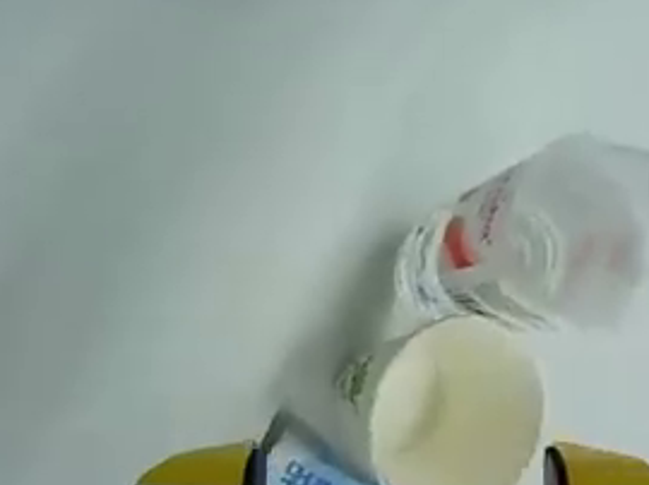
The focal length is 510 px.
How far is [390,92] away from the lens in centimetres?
26.3

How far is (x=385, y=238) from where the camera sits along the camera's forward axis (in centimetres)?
24.9

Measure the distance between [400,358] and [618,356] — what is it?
0.187 meters

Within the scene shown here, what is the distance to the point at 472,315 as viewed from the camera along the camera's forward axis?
16.9cm

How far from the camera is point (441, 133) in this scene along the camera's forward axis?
26.5 centimetres

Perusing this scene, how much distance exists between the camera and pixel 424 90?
10.55 inches

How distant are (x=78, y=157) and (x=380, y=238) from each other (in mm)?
156

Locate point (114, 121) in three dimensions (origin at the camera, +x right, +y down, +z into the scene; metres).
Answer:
(-0.105, -0.058, 0.231)

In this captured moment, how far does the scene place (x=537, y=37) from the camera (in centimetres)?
29.4

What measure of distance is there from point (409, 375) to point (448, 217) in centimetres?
6.4

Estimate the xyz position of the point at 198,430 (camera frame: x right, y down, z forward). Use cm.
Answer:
(-5.9, 8.5, 21.6)

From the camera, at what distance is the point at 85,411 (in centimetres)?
20.6

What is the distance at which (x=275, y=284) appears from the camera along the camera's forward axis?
0.770ft

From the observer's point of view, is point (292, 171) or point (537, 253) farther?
point (292, 171)

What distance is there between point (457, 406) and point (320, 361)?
0.277ft

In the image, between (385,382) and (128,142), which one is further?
(128,142)

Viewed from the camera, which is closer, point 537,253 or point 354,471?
point 537,253

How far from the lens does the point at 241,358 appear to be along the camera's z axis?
22.5cm

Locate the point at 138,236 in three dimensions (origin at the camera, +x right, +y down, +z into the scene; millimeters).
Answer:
(-87, -2, 225)

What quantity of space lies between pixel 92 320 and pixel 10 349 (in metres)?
0.046

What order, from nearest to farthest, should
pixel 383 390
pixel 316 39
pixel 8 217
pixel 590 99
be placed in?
pixel 383 390, pixel 8 217, pixel 316 39, pixel 590 99

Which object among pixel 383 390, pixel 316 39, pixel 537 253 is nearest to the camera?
pixel 537 253

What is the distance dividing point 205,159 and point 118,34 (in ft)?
0.287
